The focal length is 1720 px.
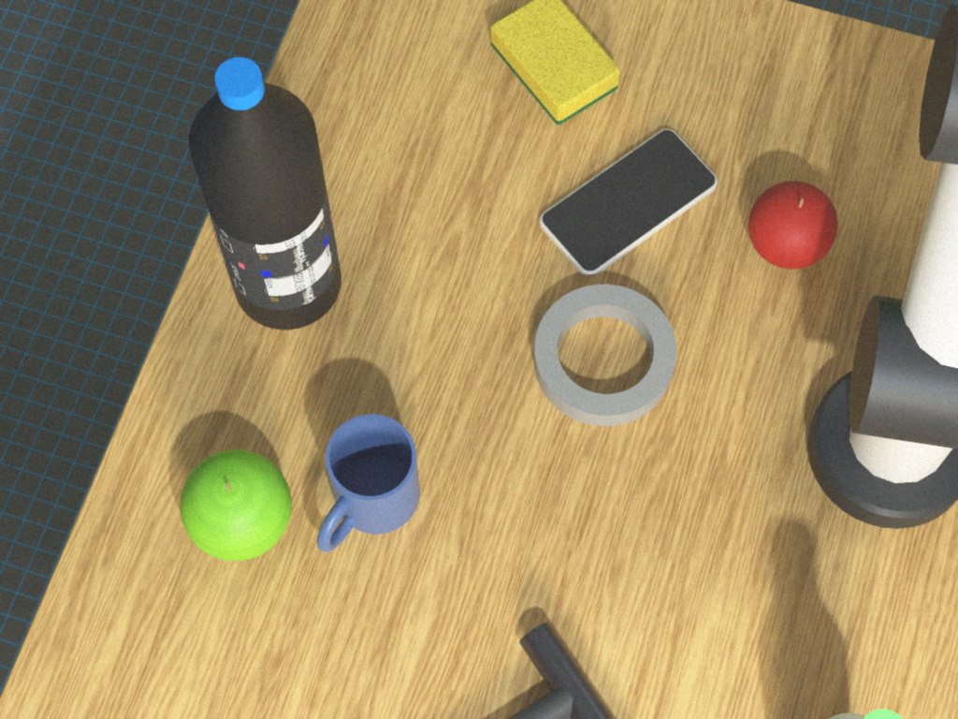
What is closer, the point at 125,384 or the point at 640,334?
the point at 640,334

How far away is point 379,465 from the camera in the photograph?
1335 millimetres

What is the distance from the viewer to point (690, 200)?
1417mm

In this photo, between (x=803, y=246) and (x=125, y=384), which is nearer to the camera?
(x=803, y=246)

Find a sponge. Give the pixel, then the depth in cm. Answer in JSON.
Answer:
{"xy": [555, 58], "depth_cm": 144.3}

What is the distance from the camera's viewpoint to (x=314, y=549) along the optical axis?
131.3 cm

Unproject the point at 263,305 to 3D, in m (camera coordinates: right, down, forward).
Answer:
(-0.168, -0.042, 1.342)

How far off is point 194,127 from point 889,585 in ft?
2.02

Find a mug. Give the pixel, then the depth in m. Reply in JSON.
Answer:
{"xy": [370, 471], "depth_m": 1.333}

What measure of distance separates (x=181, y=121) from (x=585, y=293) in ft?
4.06

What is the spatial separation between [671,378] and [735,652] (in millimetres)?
220

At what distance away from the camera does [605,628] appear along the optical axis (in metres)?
1.29

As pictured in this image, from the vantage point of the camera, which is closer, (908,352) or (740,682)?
(908,352)

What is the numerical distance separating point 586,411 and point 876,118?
374 mm

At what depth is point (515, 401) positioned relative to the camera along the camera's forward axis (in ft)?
4.46

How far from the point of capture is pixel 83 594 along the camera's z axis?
130.0cm

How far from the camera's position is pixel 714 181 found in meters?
1.42

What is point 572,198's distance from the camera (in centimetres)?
141.8

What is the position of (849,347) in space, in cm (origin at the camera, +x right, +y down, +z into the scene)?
(29.6, -0.9, 137.7)
